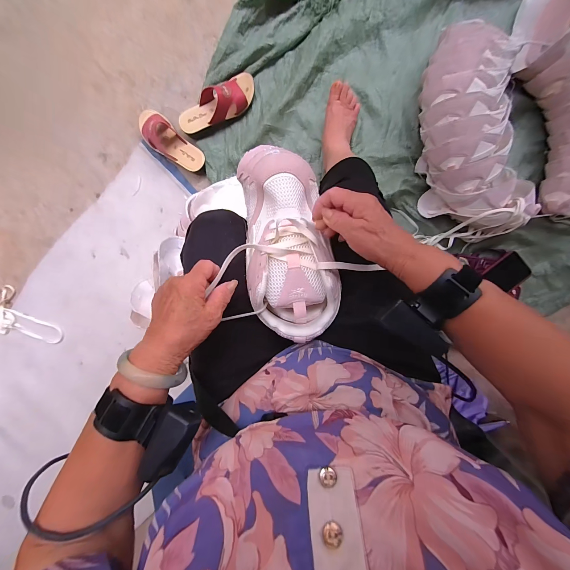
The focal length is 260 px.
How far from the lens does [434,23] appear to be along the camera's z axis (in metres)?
0.643

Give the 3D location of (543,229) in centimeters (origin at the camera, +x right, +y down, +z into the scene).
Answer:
(69.5, -15.1, 69.0)

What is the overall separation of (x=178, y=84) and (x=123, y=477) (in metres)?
0.901

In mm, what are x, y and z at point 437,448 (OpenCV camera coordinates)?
(117, 125, 197)

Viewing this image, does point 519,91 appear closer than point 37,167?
Yes

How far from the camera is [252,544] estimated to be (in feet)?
0.533

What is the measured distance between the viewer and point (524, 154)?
25.36 inches

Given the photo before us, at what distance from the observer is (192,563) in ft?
0.507

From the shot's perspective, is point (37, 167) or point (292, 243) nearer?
point (292, 243)

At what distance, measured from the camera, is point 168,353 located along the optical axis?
24.5 cm

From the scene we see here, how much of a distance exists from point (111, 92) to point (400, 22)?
808mm

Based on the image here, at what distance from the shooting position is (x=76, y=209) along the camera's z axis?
2.552 feet

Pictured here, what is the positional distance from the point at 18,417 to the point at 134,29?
4.172 ft

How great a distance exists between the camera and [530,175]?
2.113 feet

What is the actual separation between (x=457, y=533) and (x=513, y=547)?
27mm

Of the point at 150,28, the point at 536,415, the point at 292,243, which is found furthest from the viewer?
the point at 150,28

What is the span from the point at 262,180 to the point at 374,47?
64.6 cm

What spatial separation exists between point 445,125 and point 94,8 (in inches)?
39.32

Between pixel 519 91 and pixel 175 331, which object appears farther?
pixel 519 91

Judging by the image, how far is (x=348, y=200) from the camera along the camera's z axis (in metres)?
0.274

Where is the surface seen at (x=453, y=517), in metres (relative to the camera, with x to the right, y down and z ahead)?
(0.102, 0.140, 0.155)

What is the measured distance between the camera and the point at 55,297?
2.585ft

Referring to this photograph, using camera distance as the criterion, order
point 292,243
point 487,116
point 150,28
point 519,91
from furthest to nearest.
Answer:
1. point 150,28
2. point 519,91
3. point 487,116
4. point 292,243
